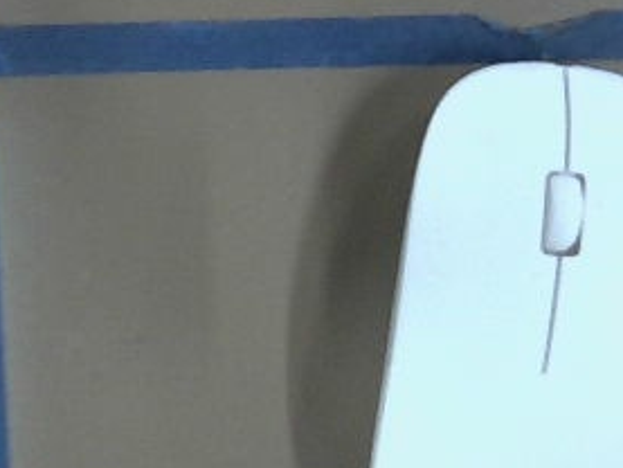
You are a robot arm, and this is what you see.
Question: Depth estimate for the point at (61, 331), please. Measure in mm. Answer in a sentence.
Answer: From where the picture was taken, the point at (61, 331) is about 218 millimeters away.

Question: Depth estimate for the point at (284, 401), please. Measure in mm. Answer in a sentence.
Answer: From where the picture was taken, the point at (284, 401) is about 228 millimeters away.

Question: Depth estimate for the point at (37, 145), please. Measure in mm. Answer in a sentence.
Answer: From where the picture was taken, the point at (37, 145) is about 208 millimeters away.

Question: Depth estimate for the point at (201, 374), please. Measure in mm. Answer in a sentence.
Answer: From where the picture was taken, the point at (201, 374) is about 224 millimeters away.

